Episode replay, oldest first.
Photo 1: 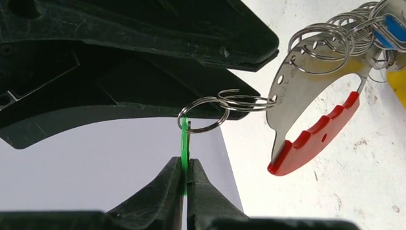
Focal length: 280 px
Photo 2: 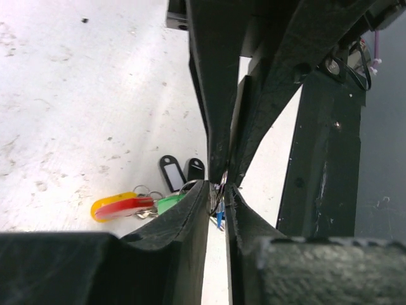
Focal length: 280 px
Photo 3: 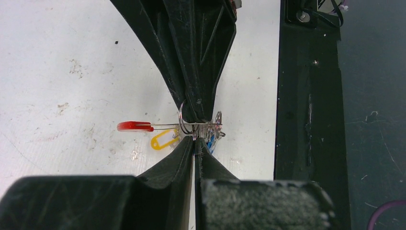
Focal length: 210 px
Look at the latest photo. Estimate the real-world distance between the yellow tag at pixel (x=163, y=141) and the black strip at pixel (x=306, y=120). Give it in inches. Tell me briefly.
I'd say 10.2 inches.
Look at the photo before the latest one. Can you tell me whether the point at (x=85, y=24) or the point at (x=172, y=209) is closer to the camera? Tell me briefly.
The point at (x=172, y=209) is nearer.
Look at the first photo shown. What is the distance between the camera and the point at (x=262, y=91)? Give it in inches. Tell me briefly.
Estimated at 17.2 inches.
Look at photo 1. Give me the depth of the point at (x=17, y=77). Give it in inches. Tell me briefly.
About 4.9 inches from the camera.
